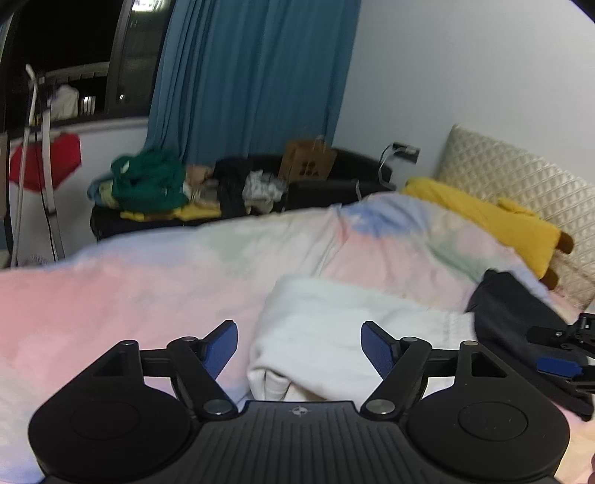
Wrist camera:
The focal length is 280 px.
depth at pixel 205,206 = 1.284 m
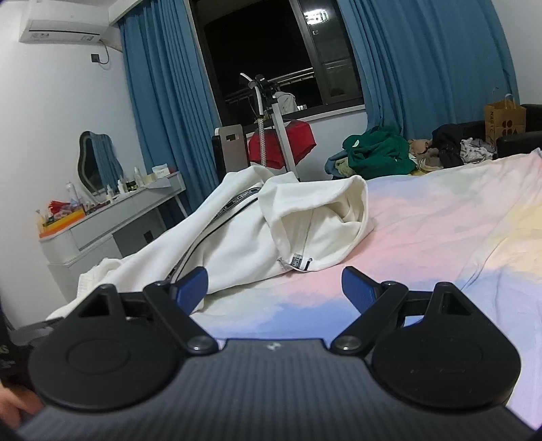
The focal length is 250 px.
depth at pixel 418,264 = 0.345 m
